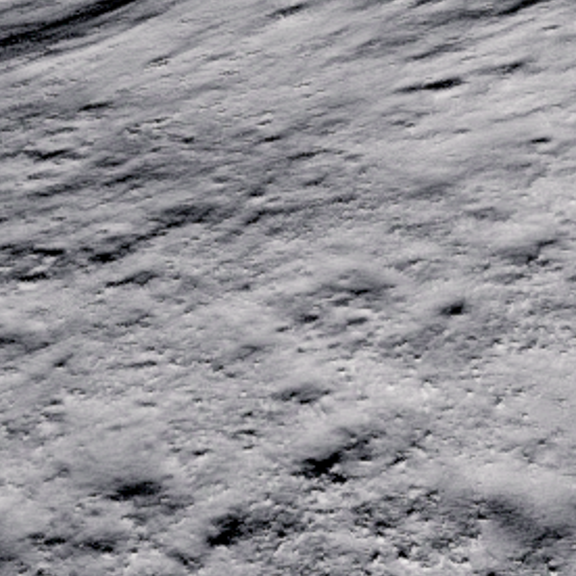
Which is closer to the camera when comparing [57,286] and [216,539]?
[216,539]

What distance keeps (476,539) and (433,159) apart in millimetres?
6742

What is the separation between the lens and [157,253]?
12.0 metres

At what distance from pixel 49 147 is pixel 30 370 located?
28.7 feet

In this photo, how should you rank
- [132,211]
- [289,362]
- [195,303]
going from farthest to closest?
[132,211] → [195,303] → [289,362]

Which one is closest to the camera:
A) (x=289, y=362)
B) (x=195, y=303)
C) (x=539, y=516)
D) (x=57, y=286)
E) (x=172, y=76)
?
(x=539, y=516)

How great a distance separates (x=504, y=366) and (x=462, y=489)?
66.7 inches

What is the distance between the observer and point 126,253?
40.0 ft

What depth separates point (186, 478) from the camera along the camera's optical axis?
8277mm

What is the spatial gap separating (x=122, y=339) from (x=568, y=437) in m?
6.16

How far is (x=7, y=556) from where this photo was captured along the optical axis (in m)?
7.96

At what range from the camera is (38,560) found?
25.7 ft

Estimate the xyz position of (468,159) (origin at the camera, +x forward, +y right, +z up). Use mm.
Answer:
(11675, 3013, 2262)

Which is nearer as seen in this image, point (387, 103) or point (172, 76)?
point (387, 103)

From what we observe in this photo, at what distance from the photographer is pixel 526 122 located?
12.0 m

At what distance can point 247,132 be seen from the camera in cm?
1457

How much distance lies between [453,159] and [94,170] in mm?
8166

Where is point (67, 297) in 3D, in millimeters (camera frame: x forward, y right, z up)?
(11548, -3927, -133)

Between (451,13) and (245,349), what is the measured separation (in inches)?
425

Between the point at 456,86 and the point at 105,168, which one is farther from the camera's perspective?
the point at 105,168

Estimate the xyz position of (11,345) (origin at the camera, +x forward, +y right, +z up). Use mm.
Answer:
(10860, -4630, -923)

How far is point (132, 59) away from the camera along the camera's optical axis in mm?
20826

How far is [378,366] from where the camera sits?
895cm
